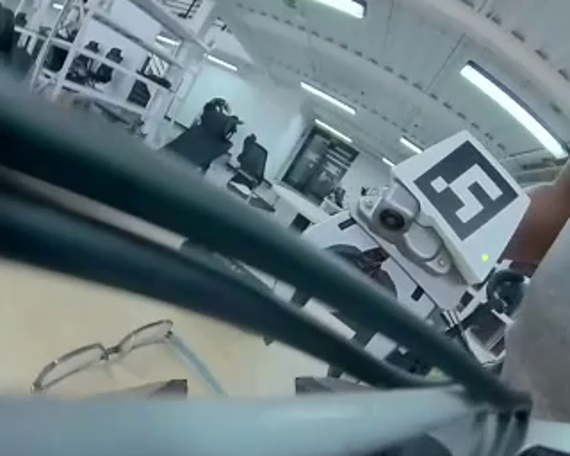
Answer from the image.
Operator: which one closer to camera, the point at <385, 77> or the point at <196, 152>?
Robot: point at <196, 152>
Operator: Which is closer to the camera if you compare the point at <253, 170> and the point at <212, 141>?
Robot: point at <212, 141>
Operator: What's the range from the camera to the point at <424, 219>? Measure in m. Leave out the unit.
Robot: 0.18
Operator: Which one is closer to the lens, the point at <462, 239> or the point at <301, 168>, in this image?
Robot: point at <462, 239>
